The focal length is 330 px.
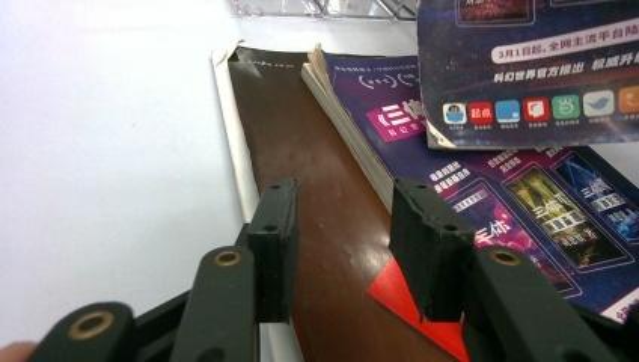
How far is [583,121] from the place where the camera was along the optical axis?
0.179 metres

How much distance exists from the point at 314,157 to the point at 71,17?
19.7cm

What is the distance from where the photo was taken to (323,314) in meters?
0.129

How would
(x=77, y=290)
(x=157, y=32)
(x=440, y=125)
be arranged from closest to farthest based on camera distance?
(x=77, y=290), (x=440, y=125), (x=157, y=32)

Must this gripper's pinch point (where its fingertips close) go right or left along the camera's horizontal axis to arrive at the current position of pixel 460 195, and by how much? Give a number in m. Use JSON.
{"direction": "right", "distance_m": 0.067}

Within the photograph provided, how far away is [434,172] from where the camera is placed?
0.600 feet

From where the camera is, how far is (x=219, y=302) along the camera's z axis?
0.056 metres

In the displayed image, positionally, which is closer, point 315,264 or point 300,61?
point 315,264

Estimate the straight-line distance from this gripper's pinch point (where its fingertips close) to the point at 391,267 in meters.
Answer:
0.052

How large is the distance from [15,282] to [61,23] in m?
0.182

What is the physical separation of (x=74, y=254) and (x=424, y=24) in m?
0.220

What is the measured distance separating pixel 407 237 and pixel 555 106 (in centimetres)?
15.6

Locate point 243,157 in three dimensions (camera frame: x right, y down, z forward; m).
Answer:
(-0.039, -0.012, 0.168)

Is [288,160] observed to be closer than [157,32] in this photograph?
Yes

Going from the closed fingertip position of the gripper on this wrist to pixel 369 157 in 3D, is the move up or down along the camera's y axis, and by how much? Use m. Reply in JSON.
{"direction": "up", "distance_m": 0.020}

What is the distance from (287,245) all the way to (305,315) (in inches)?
2.51

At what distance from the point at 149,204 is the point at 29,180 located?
0.170 feet

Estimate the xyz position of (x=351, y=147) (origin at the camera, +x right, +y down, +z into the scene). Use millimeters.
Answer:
(19, -20, 188)

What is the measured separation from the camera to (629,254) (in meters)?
0.174

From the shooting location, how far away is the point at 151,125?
0.574ft

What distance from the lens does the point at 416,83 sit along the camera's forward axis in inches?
9.38

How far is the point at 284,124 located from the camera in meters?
0.191

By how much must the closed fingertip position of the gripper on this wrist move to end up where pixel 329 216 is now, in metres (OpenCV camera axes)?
(-0.005, 0.010, 0.045)

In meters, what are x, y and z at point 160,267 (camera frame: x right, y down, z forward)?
(-0.063, 0.035, 0.130)

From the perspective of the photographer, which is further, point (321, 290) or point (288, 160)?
point (288, 160)

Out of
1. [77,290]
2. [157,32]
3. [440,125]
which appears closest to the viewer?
[77,290]

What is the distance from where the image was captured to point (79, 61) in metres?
0.195
